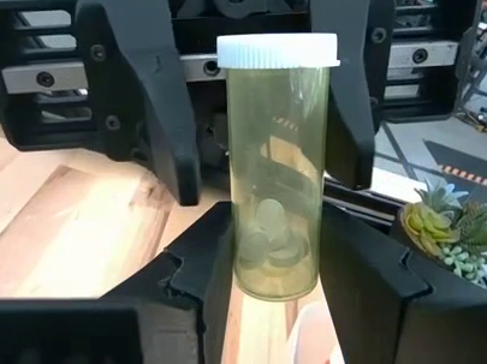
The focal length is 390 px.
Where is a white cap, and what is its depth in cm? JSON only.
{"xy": [261, 51], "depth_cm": 7.9}
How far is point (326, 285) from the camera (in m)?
0.096
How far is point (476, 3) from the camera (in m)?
0.143
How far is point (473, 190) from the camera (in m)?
2.651
